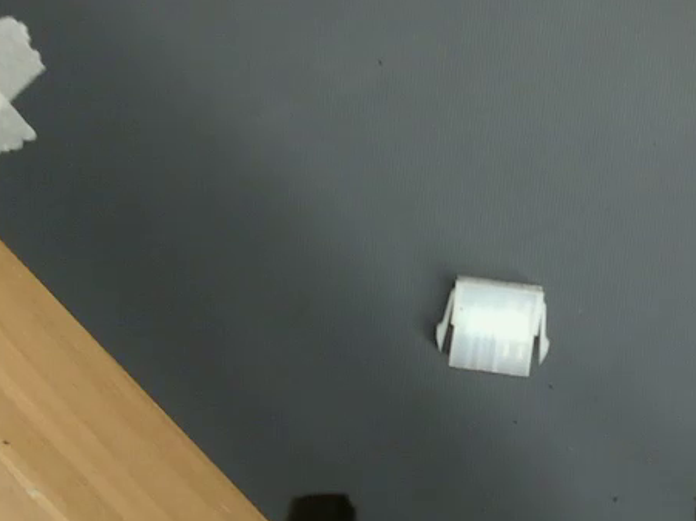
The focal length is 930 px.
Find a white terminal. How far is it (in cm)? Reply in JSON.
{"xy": [494, 316], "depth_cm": 26.0}
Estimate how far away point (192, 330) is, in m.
0.270
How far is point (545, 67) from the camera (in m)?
0.265
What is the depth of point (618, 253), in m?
0.270
